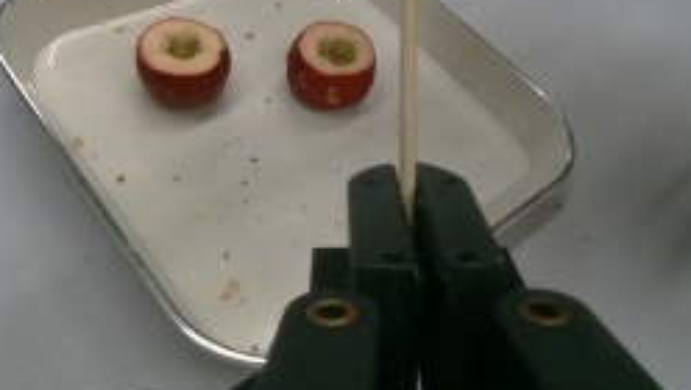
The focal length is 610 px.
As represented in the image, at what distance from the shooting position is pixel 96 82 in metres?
0.192

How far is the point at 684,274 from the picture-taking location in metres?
0.207

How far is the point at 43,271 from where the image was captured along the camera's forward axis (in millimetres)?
155

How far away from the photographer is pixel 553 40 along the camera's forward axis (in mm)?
272

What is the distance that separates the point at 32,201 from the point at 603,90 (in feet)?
0.733

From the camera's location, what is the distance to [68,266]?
0.516 feet

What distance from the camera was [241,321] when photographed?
0.157 meters

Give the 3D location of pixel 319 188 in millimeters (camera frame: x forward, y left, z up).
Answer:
(188, 8, 2)

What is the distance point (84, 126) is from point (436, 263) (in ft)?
0.459

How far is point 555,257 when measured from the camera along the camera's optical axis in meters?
0.198

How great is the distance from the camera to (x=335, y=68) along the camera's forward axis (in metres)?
0.194

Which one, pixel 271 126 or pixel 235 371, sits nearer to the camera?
pixel 235 371

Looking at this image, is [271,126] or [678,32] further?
[678,32]

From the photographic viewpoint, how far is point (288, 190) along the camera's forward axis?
7.26 inches

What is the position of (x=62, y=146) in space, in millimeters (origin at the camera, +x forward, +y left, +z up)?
(156, 74, 13)

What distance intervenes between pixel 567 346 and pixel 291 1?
20.2cm

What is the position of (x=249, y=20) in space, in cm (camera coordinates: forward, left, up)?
(22.5, 3.6, 6.6)

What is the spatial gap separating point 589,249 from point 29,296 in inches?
6.69

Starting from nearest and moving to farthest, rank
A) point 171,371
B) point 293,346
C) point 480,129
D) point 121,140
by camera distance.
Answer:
1. point 293,346
2. point 171,371
3. point 121,140
4. point 480,129

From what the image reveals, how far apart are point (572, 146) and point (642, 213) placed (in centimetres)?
4.2

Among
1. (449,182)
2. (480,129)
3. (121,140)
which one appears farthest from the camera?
(480,129)

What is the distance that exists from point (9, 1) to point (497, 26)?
0.631 ft
